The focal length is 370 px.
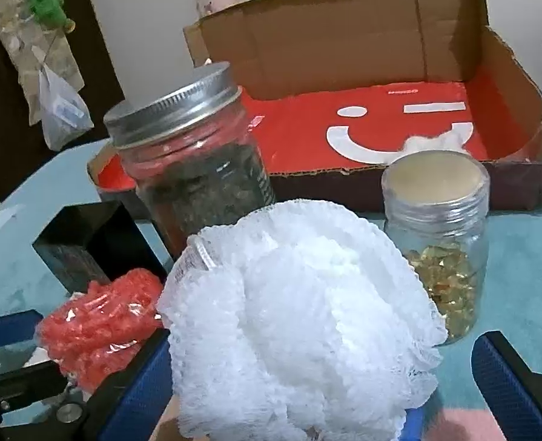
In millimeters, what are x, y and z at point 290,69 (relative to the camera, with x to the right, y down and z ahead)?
(20, -192, 449)

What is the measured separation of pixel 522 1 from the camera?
2.778 ft

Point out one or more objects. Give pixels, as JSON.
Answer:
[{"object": "white mesh bath pouf", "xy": [299, 328]}]

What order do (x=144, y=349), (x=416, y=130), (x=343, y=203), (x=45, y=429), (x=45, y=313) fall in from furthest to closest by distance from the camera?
(x=416, y=130) > (x=45, y=313) > (x=343, y=203) > (x=144, y=349) > (x=45, y=429)

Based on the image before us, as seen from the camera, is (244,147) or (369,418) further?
(244,147)

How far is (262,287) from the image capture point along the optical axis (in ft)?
0.297

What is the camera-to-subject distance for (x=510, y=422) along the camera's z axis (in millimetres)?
70

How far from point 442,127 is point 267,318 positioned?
28.8cm

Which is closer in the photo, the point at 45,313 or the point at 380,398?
the point at 380,398

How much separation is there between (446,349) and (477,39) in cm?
35.8

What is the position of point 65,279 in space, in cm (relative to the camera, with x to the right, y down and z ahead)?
(-14.2, 3.8, 22.7)

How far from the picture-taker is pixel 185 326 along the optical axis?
9.7 centimetres

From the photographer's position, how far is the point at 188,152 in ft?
0.427

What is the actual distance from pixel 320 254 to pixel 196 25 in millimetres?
457

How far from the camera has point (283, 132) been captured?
378 mm

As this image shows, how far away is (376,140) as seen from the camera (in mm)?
311

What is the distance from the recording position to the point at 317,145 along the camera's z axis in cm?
33.0

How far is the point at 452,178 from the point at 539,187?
108mm
